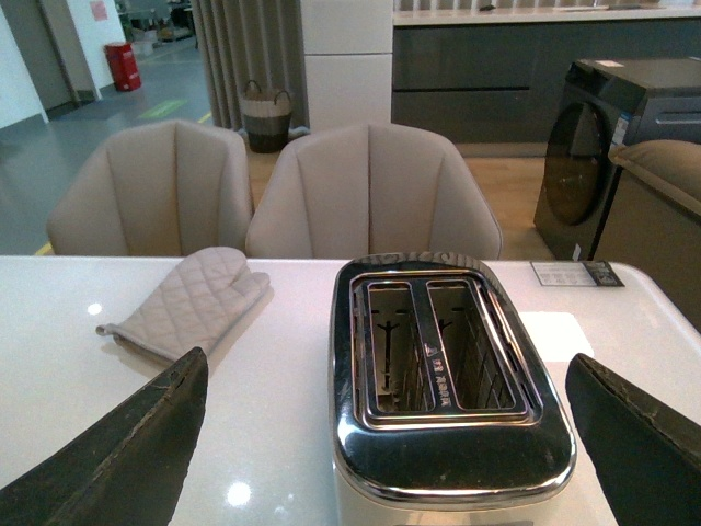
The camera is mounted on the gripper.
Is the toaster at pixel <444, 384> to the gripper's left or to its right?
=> right
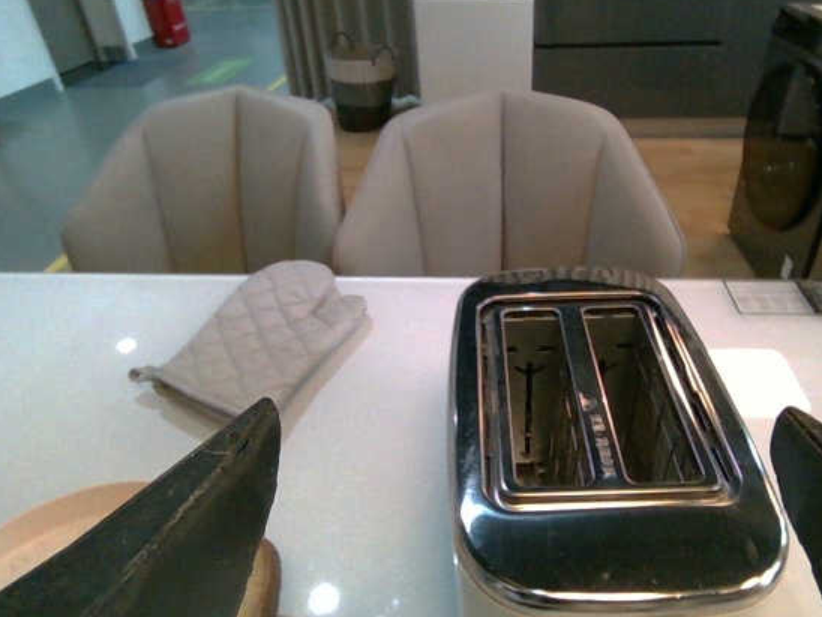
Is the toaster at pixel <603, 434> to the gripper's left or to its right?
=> right
